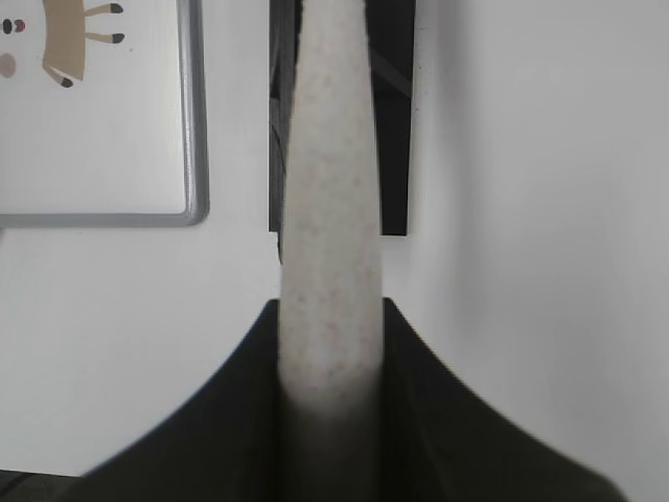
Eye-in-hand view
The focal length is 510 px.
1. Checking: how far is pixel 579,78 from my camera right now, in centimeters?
27.3 centimeters
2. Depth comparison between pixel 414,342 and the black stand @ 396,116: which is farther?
the black stand @ 396,116
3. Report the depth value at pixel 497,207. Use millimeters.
285 millimeters
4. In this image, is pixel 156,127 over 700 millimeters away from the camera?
no
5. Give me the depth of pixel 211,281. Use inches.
12.0 inches
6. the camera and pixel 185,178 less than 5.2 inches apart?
no
